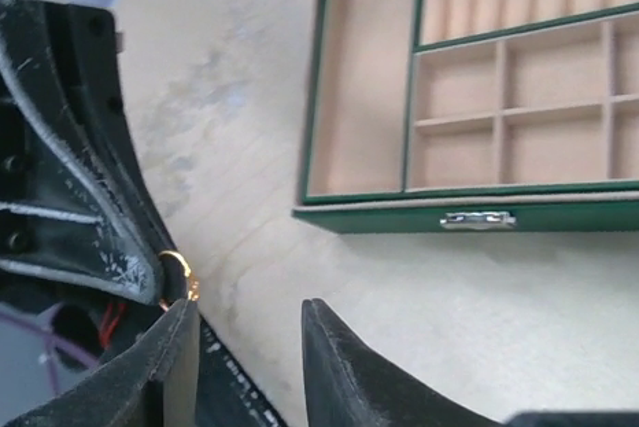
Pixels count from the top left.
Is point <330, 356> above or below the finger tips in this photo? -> Below
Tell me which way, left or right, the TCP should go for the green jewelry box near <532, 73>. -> Right
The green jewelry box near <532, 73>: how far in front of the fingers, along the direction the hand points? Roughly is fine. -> 184 mm
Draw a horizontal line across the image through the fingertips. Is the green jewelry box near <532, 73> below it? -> No
